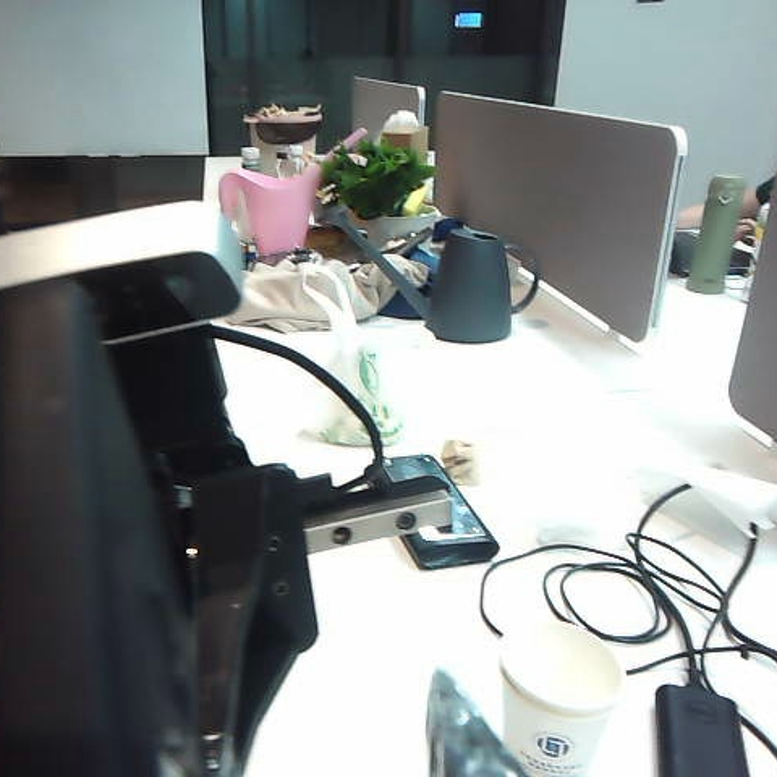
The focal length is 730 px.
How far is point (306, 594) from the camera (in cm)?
20.4
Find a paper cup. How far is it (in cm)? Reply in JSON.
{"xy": [556, 696], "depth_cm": 43.8}
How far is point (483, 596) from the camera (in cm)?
65.8
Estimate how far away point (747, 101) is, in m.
3.255
